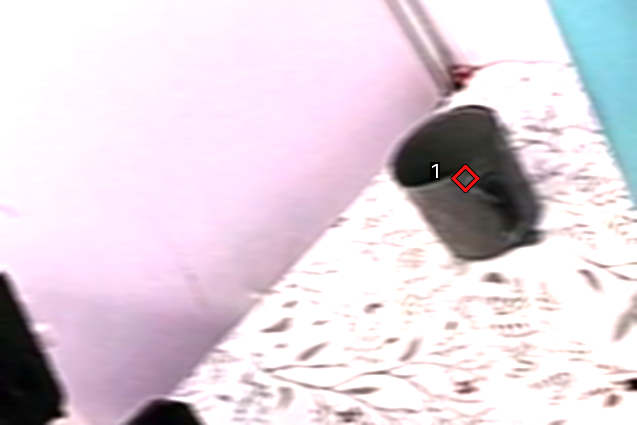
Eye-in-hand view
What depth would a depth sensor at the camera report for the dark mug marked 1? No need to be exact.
23 inches
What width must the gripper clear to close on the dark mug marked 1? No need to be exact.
3 inches
